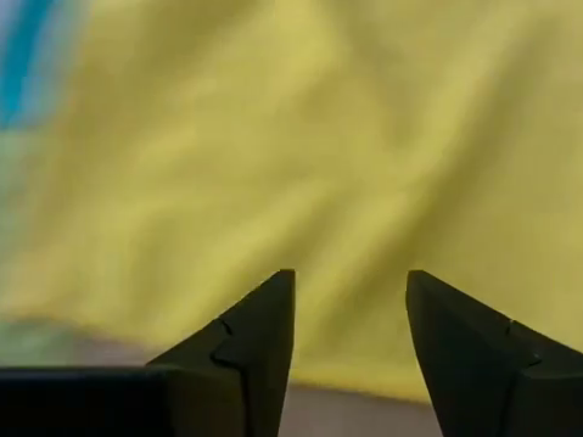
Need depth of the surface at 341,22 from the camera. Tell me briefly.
The camera sees the surface at 341,22 at a depth of 9.6 in.
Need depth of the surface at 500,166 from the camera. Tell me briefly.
The camera sees the surface at 500,166 at a depth of 7.6 in.
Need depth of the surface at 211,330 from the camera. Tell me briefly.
The camera sees the surface at 211,330 at a depth of 2.7 in.
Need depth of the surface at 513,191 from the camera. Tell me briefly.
The camera sees the surface at 513,191 at a depth of 7.4 in.
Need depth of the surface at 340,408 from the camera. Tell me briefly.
The camera sees the surface at 340,408 at a depth of 7.0 in.
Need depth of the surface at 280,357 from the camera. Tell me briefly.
The camera sees the surface at 280,357 at a depth of 3.2 in.
